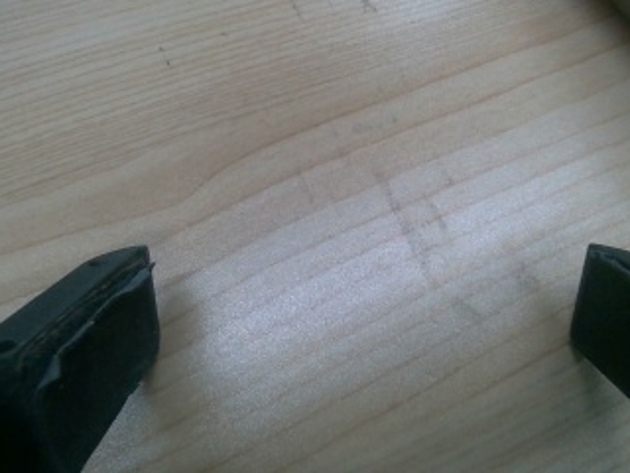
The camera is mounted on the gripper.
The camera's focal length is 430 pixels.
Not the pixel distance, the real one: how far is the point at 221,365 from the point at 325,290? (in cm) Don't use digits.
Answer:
Three centimetres
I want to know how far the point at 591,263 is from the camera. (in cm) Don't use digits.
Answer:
Eight centimetres
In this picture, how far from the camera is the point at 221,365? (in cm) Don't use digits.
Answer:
Ten centimetres
